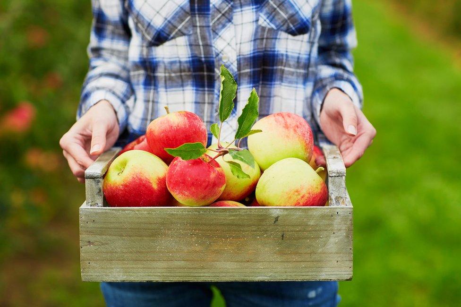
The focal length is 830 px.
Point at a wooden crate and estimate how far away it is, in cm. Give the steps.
Position in the image: (216, 237)
Opposite edges: (80, 239), (352, 235)
Size in the image = sqrt((352 - 80)**2 + (239 - 235)**2) = 272 px
Actual size ~ 32.4 cm
Distance from the camera = focal length * actual size / size in the image = 830 * 32.4 / 272 = 98.9 cm
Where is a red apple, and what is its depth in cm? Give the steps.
Position in the image: (137, 181)
Opposite edges: (104, 180), (166, 182)
Size in the image = sqrt((166 - 104)**2 + (182 - 180)**2) = 62 px
Actual size ~ 7.7 cm
Distance from the camera = focal length * actual size / size in the image = 830 * 7.7 / 62 = 103.1 cm
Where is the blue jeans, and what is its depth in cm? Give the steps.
Position in the image: (226, 289)
Opposite edges: (103, 293), (337, 293)
Size in the image = 337 - 103 = 234 px
Actual size ~ 34.3 cm
Distance from the camera = focal length * actual size / size in the image = 830 * 34.3 / 234 = 121.7 cm
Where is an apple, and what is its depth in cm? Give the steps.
Position in the image: (291, 185)
Opposite edges: (258, 183), (326, 186)
Size in the image = sqrt((326 - 258)**2 + (186 - 183)**2) = 68 px
Actual size ~ 8.3 cm
Distance from the camera = focal length * actual size / size in the image = 830 * 8.3 / 68 = 101.3 cm
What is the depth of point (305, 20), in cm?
119.1
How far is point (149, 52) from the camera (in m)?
1.22
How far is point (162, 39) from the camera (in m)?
1.20
